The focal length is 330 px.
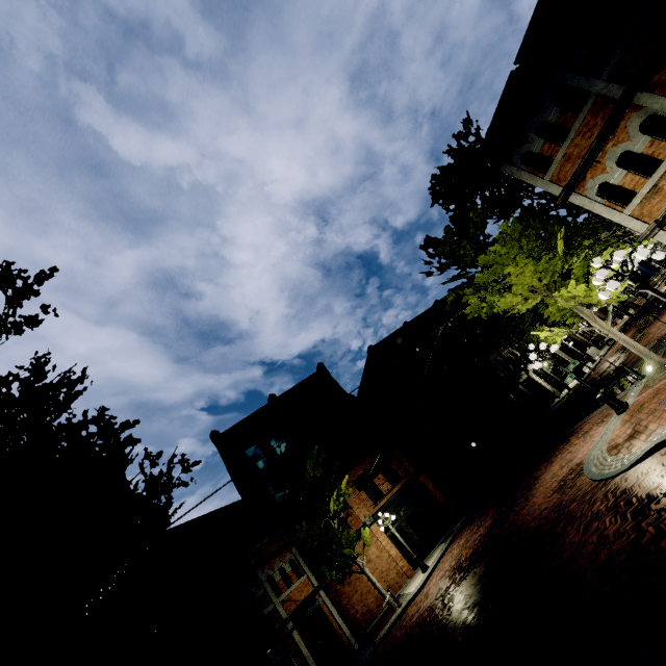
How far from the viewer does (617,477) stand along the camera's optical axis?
864cm

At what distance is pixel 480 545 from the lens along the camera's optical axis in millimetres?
14180

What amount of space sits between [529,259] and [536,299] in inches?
69.4

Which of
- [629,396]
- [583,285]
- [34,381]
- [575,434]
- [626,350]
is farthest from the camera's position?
[626,350]

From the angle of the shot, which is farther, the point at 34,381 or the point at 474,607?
the point at 474,607

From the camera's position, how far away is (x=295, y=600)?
16.5 metres

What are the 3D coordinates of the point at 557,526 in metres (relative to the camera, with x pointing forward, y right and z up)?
(9.39, 6.32, -5.44)

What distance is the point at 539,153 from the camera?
12.3 meters

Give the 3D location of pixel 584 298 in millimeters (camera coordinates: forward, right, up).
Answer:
(11977, 9039, 1254)

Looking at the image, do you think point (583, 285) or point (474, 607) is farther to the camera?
point (583, 285)

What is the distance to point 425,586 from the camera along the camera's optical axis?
54.5 ft

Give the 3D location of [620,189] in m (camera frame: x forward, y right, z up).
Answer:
(11.01, 9.51, 4.73)

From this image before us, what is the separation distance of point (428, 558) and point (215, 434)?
16.3 meters

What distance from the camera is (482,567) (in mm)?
11844

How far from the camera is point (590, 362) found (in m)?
30.6

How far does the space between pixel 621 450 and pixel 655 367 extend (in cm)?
543

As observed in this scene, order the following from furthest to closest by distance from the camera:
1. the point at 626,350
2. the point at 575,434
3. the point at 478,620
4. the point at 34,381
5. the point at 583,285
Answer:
the point at 626,350 → the point at 575,434 → the point at 583,285 → the point at 478,620 → the point at 34,381

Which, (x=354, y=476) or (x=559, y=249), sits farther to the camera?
(x=354, y=476)

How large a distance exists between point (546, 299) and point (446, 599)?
504 inches

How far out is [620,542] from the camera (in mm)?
6375

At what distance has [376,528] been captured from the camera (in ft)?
71.2

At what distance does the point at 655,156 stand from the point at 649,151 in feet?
0.71

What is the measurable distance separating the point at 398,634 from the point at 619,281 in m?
15.7
